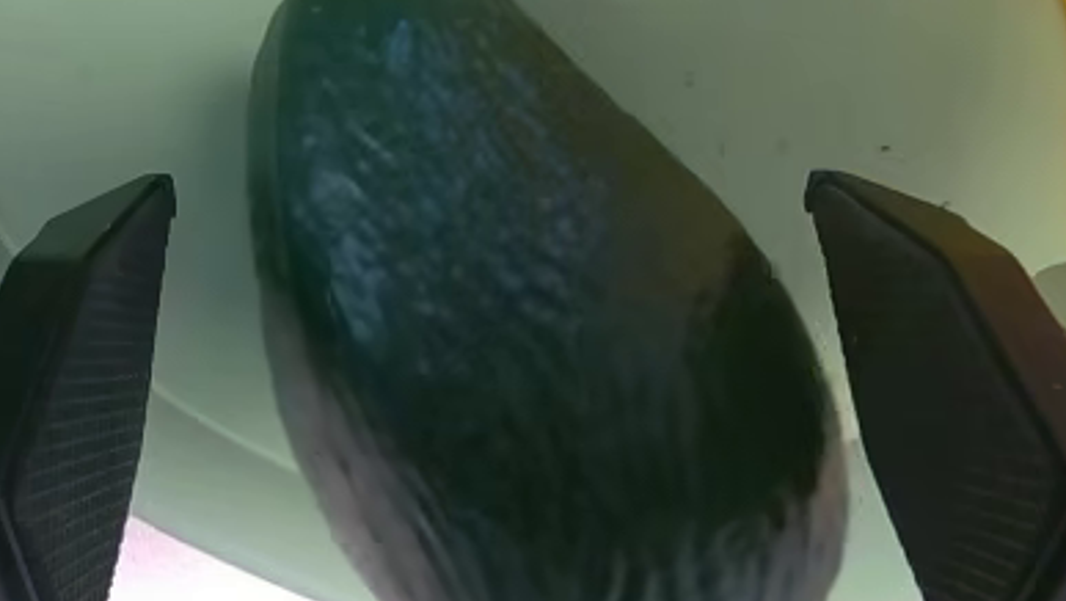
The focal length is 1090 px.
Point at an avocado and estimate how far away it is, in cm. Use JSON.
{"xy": [530, 315], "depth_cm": 10.3}
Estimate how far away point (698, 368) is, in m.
0.103
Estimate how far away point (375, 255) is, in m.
0.106
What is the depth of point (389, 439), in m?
0.103
